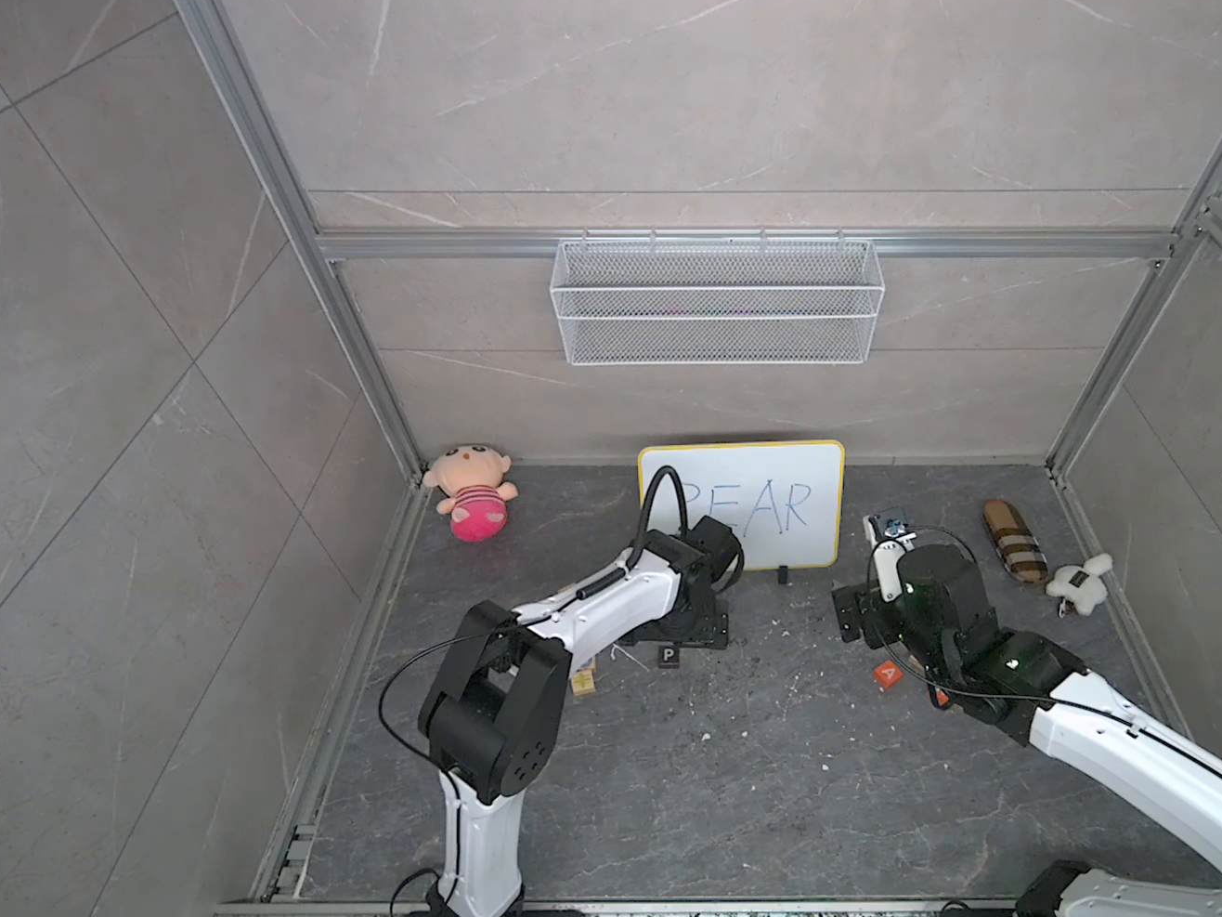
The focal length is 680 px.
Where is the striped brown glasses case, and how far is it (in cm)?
(1017, 548), 107.9 cm
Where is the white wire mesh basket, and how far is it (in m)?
(603, 316), 0.956 m
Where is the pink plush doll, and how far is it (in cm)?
(471, 479), 112.0 cm
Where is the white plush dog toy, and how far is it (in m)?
(1081, 588), 1.027 m
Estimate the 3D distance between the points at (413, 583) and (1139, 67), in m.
1.193
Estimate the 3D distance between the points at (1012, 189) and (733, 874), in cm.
94.0
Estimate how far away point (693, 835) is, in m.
0.834
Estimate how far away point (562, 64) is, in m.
0.780
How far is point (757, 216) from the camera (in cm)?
92.2
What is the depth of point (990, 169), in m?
0.878
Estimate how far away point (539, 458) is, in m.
1.265
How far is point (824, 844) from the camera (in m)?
0.827
